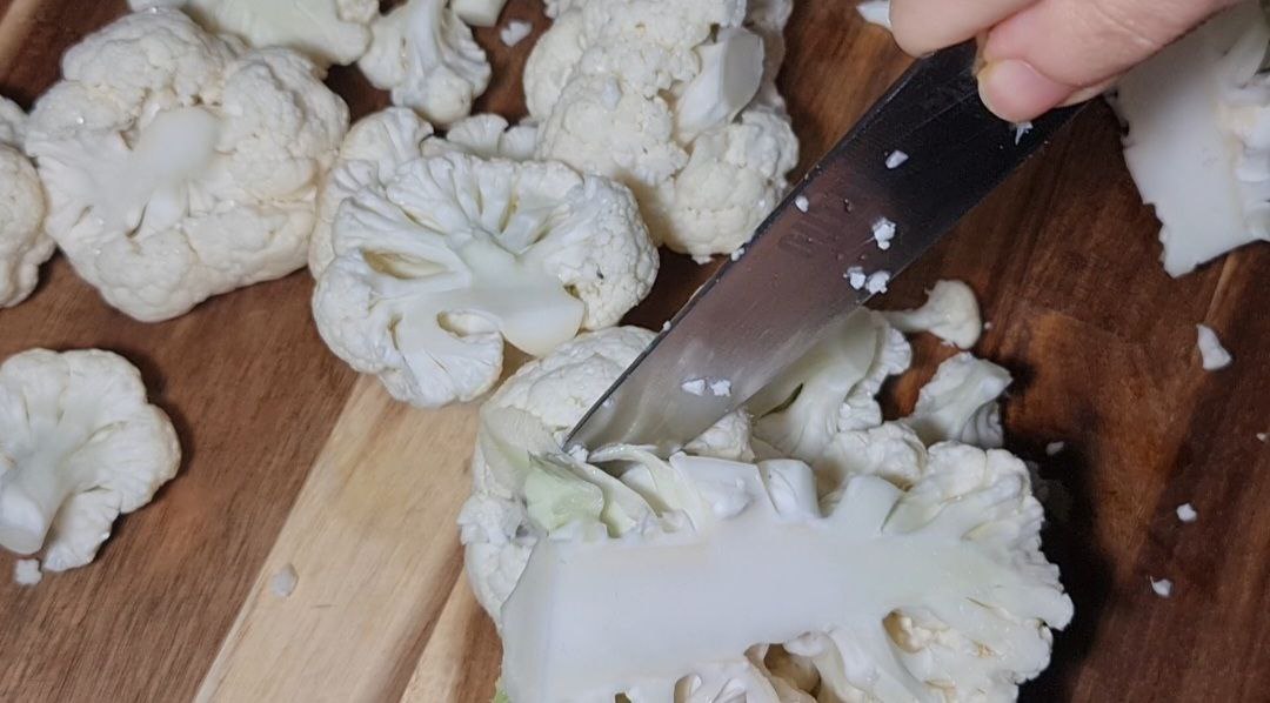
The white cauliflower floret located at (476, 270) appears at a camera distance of 49 cm.
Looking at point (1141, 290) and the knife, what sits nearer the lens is the knife.
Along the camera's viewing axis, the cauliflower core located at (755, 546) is 44 cm out.
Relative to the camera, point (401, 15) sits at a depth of 54 cm.
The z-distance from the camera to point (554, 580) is 44 cm.
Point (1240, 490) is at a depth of 52 cm.
